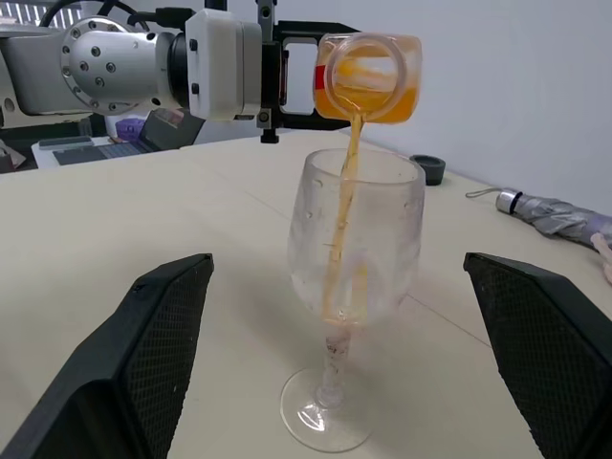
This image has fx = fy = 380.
Question: Guess how far the drink is from the lens. Roughly is fine.
Answer: 0.18 metres

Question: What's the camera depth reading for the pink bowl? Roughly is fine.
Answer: not in this picture

Question: Of the spot at pixel x=220, y=55 and the spot at pixel x=142, y=426, which one is farther from the camera?
Answer: the spot at pixel x=220, y=55

Question: Order the spot at pixel x=312, y=167 and the spot at pixel x=492, y=338 by distance to the camera: which is closest?
Answer: the spot at pixel x=492, y=338

